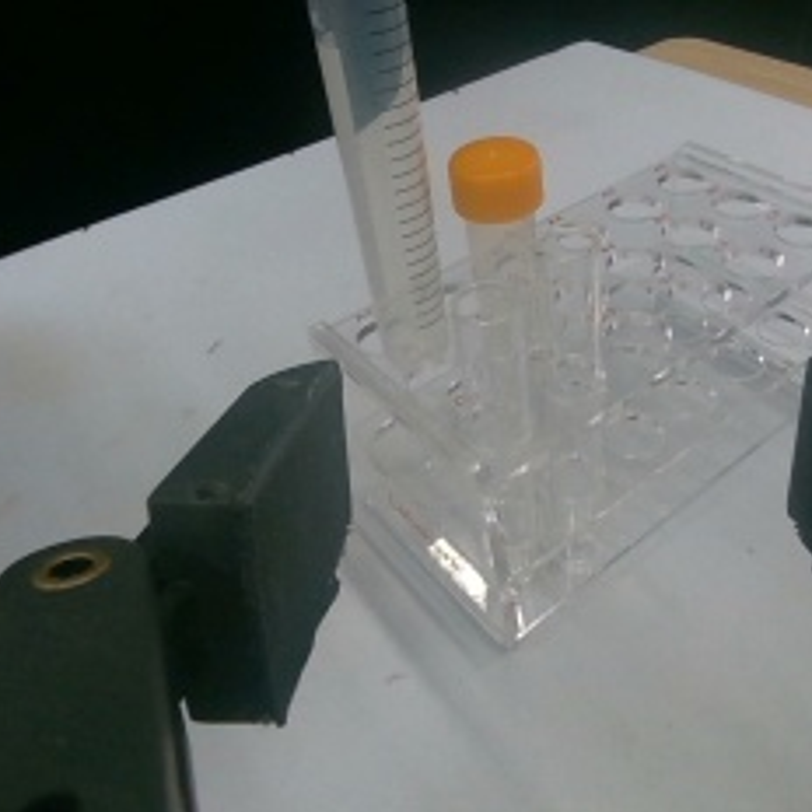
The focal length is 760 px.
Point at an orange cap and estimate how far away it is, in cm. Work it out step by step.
Position in the image: (495, 166)
Edge pixels: (453, 180), (540, 180)
Apparent span = 540 - 453 = 87 px
True span ≈ 1.9 cm
Distance = focal length · true span / apparent span = 760 · 1.9 / 87 = 16.6 cm
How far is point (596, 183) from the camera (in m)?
0.406
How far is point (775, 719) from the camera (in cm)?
19.6
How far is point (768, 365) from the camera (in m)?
0.283
